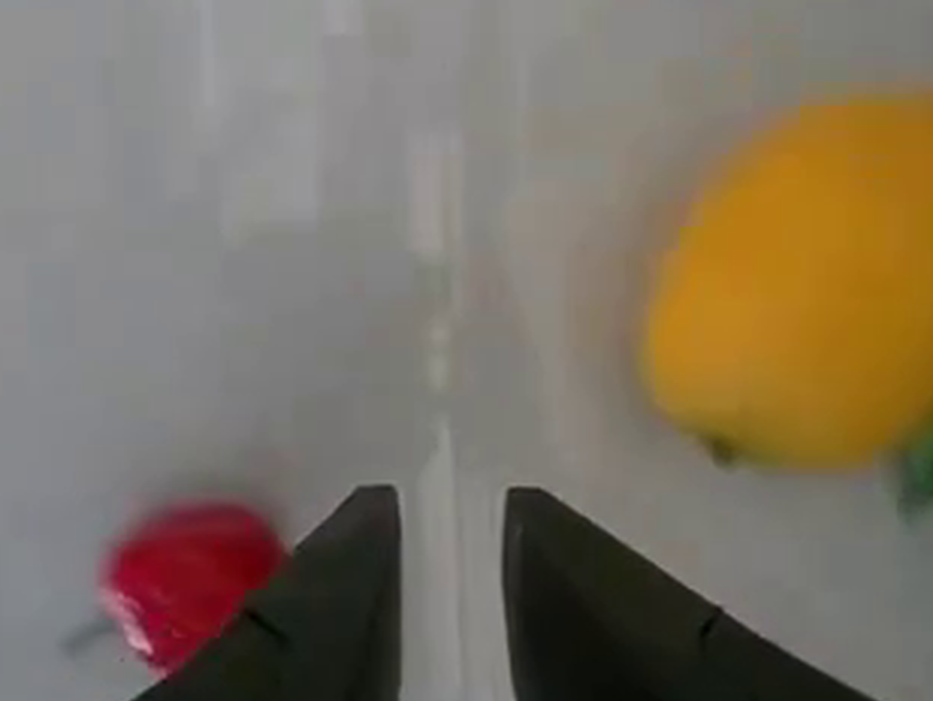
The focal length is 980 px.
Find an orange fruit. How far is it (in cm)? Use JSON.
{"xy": [828, 279], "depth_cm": 16.4}
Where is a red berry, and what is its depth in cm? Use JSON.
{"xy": [191, 569], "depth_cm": 18.9}
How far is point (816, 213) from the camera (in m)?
0.17
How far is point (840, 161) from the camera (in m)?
0.17
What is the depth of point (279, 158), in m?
0.20
